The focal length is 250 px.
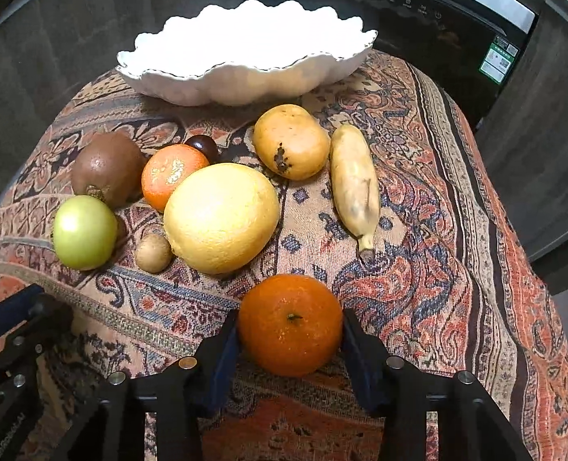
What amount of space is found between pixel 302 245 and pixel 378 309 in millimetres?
57

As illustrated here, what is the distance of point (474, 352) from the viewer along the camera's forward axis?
0.106 metres

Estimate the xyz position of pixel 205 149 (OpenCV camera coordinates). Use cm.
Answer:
(-5.5, -5.7, 16.2)

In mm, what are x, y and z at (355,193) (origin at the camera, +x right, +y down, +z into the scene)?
(42, -22, 140)

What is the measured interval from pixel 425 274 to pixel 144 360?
172mm

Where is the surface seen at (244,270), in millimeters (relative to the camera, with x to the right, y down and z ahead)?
(-22, 22, 137)

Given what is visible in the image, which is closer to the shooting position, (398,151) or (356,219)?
(356,219)

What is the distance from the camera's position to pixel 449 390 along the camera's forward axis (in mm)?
56

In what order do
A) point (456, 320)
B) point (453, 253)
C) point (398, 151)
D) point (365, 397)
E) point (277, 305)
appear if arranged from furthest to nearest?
1. point (398, 151)
2. point (453, 253)
3. point (456, 320)
4. point (277, 305)
5. point (365, 397)

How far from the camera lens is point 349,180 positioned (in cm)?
14.4

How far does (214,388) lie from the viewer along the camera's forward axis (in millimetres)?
65

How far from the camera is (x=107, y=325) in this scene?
0.115 m

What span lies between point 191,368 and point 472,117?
20.64 inches

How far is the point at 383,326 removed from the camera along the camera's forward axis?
12.1 centimetres

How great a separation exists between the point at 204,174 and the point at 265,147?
0.055m

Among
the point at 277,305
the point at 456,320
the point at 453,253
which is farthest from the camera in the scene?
the point at 453,253

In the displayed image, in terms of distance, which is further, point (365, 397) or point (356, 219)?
point (356, 219)

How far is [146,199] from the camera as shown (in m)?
0.138

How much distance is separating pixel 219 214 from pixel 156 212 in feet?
0.261

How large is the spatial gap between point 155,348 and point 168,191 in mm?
89

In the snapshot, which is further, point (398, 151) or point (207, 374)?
point (398, 151)

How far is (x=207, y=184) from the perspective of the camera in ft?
0.350

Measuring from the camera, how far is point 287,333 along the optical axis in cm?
8.8
